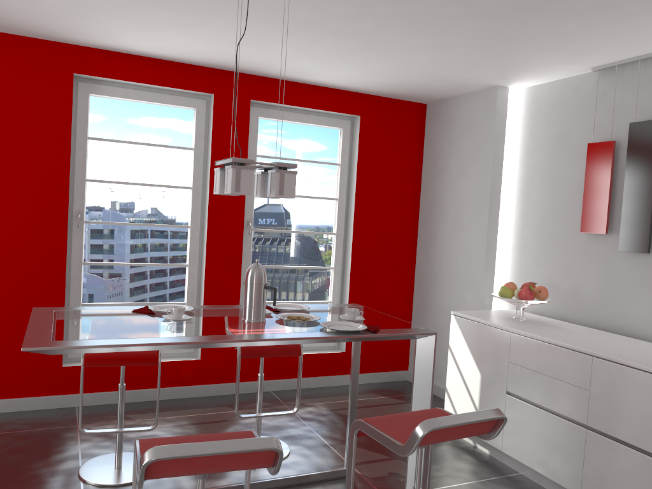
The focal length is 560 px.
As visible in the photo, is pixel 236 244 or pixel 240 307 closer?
pixel 240 307

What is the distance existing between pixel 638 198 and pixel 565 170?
0.67 metres

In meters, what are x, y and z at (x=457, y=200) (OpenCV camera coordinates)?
(1.11, -0.37, 4.79)

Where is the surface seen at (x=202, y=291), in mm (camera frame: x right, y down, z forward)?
(-996, 381, 4540)

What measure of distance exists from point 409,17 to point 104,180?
8.31 ft

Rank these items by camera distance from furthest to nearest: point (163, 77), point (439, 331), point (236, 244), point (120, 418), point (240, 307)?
point (439, 331) > point (236, 244) > point (163, 77) > point (120, 418) > point (240, 307)

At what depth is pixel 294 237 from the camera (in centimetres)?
492

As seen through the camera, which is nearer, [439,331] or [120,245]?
[120,245]

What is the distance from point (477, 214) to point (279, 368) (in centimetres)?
209

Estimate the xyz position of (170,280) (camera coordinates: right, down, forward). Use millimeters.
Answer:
(-1235, 286, 4497)

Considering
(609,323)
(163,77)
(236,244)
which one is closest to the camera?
(609,323)

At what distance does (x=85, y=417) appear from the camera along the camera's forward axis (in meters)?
3.94

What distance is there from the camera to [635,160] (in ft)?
11.4

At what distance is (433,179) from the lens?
5113mm

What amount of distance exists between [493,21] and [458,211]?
1.98 meters

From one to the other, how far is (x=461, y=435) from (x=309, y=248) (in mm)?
3110

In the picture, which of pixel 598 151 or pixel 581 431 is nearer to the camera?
pixel 581 431

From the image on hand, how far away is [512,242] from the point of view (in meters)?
4.48

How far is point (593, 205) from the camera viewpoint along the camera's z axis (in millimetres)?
3740

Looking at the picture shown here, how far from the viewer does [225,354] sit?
4.60m

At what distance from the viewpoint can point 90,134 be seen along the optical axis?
417cm

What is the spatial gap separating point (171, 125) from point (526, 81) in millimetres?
2728

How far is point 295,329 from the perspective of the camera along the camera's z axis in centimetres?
248
